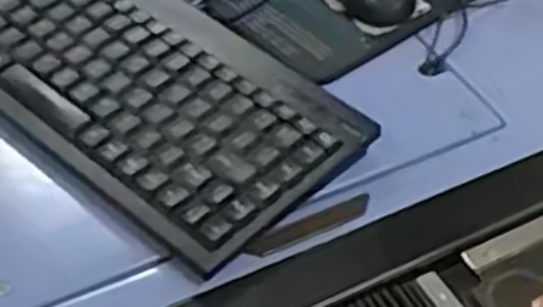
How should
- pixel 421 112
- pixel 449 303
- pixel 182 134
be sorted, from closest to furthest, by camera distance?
pixel 449 303, pixel 182 134, pixel 421 112

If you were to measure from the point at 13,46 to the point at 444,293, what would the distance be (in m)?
0.312

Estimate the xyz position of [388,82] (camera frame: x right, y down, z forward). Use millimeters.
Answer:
(81, -49, 619)

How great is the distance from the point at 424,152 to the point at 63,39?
24.4 cm

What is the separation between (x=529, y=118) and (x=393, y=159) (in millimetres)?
109

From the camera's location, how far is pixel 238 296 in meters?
0.480

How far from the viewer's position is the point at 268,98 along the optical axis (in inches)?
21.95

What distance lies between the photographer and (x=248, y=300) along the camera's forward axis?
0.478m

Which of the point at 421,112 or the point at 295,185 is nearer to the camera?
the point at 295,185

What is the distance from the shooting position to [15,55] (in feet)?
1.911

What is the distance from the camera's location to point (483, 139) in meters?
0.582

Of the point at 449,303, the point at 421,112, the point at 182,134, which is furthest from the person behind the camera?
the point at 421,112

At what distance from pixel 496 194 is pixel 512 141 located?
0.172ft

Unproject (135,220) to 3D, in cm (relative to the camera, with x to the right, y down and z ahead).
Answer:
(-7.6, 3.7, 50.8)

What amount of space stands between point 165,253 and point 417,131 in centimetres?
18.7

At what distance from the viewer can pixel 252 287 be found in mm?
485

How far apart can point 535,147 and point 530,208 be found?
0.192 ft

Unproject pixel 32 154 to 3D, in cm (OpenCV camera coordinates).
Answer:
(-14.3, 0.1, 55.3)

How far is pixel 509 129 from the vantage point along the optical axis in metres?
0.591

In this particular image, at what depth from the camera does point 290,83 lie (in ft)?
1.855

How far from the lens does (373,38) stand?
0.649 metres

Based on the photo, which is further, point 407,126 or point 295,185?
point 407,126

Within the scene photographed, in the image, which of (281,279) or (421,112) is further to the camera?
(421,112)
